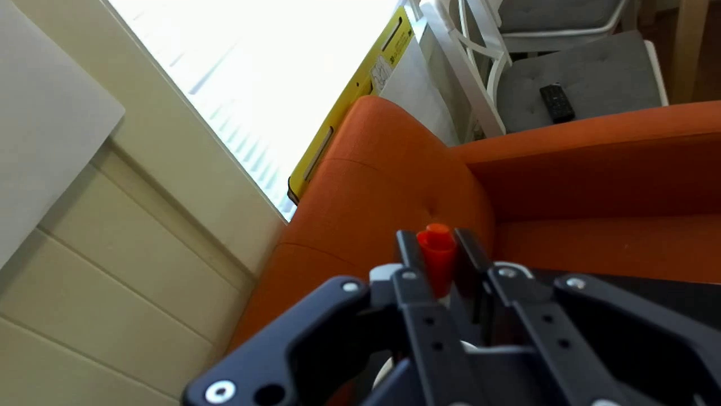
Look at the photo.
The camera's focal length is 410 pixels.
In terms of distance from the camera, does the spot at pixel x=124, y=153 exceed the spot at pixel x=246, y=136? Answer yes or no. no
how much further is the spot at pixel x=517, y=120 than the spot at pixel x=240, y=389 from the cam about 1093 millimeters
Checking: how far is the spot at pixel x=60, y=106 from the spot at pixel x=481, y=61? about 1118 millimeters
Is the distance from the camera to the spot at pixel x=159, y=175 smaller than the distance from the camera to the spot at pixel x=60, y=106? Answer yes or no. no
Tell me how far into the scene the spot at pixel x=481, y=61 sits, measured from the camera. about 1241 millimeters
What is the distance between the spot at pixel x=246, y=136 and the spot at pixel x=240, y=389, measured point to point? about 591 millimeters
